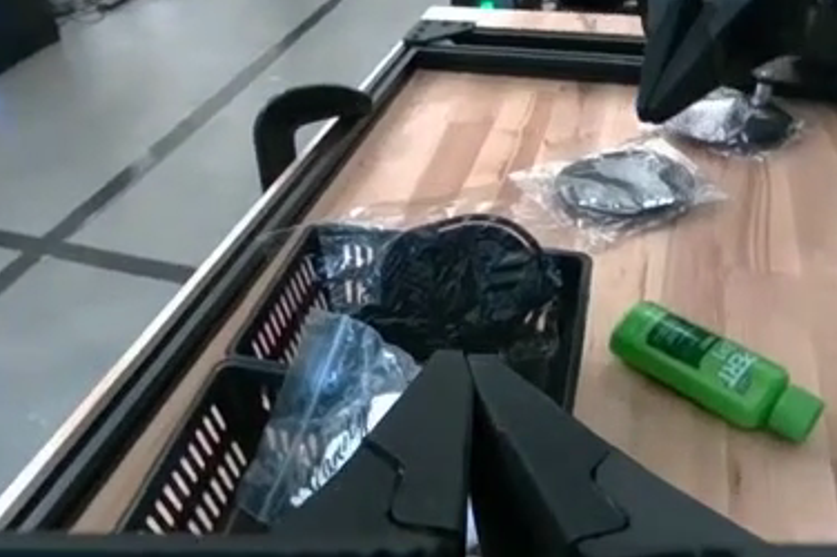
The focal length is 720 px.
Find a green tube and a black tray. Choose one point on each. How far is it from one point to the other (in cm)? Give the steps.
Green tube: pixel (740, 386), depth ≈ 34.2 cm
Black tray: pixel (339, 246), depth ≈ 37.0 cm
Offset across the image ≈ 20.5 cm
Depth offset = 37.0 - 34.2 = 2.8 cm
Total distance = √(offset across the image² + depth offset²) = √(20.5² + 2.8²) = 20.7 cm
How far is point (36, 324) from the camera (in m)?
1.916
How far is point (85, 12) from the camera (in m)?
4.159
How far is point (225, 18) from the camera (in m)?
3.886
